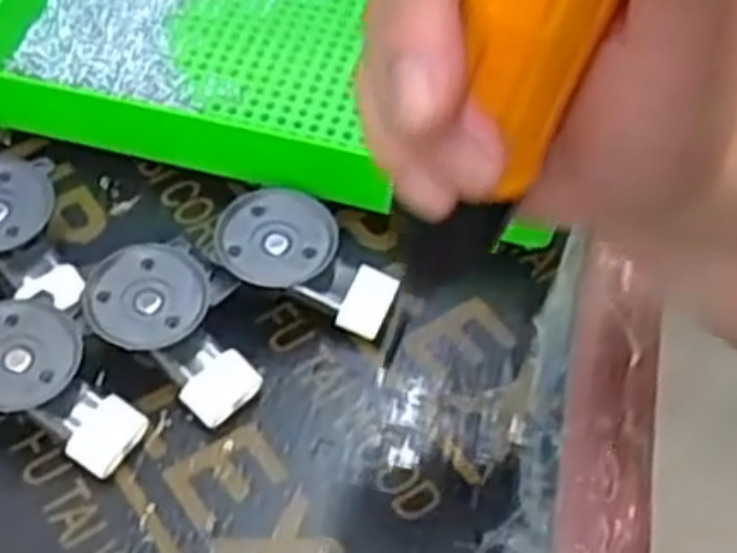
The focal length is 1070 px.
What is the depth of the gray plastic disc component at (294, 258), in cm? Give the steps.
Edge pixels: (222, 213), (398, 302)
Physical size ≈ 7.2 cm
Size in pixels = √((398 - 222)² + (302 - 213)²) = 197 px
Depth = focal length · physical size / size in pixels = 1070 · 7.2 / 197 = 39.1 cm
